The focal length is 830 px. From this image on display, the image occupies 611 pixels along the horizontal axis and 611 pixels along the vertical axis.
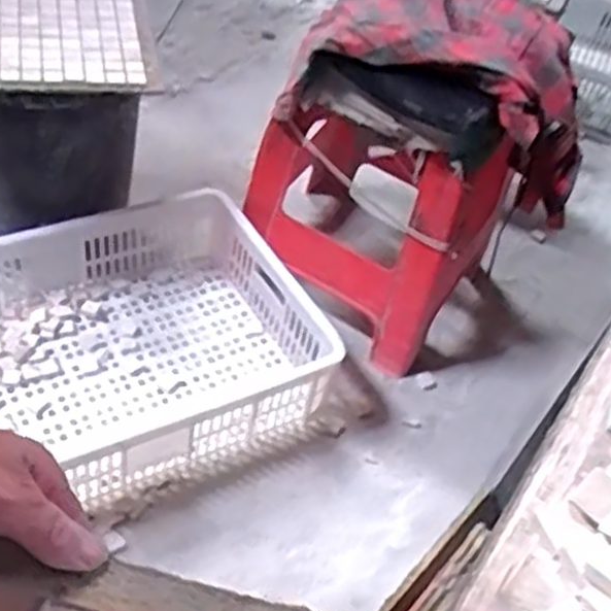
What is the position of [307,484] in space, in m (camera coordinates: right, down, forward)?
(0.003, 0.266, 1.225)

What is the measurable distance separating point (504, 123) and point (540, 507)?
730 millimetres

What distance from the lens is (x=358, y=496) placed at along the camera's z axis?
1223mm

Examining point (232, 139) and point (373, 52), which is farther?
point (232, 139)

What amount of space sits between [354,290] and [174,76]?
90.3cm

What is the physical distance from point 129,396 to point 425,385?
49.3 cm

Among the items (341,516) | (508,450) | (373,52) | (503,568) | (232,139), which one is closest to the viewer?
(503,568)

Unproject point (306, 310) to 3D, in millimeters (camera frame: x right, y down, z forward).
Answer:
(1, 8, 1242)

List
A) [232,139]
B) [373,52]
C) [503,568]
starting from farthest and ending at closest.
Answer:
[232,139], [373,52], [503,568]

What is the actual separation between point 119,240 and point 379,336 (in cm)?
46.1

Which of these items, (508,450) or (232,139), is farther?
(232,139)

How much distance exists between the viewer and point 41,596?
379 millimetres

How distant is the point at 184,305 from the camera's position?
4.560 ft

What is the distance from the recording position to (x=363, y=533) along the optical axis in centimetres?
119.2

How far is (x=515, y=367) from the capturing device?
1422 millimetres

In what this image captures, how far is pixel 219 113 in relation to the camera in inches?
71.57

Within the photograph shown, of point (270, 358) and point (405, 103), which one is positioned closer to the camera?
point (405, 103)

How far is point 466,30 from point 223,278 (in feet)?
1.835

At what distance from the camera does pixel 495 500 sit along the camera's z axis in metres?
0.893

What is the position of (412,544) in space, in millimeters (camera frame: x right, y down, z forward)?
(152, 339, 1176)

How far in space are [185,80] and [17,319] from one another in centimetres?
83.8

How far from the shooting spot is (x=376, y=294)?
1.302m

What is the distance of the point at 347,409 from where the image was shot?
134.0 cm
